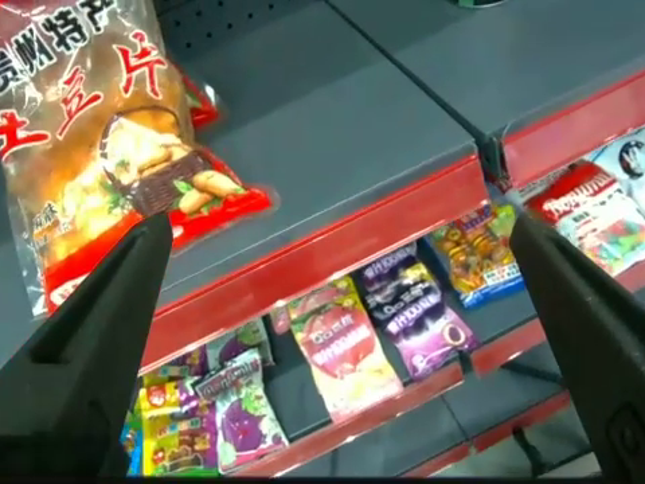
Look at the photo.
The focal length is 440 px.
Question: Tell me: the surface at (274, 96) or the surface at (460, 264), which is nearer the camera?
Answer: the surface at (274, 96)

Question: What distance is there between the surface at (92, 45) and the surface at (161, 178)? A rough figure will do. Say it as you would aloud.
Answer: one hundred fourteen millimetres

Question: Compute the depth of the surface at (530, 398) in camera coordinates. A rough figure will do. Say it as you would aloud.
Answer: nine hundred fifty-eight millimetres

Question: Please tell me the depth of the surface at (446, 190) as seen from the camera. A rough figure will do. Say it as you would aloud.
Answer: three hundred sixteen millimetres

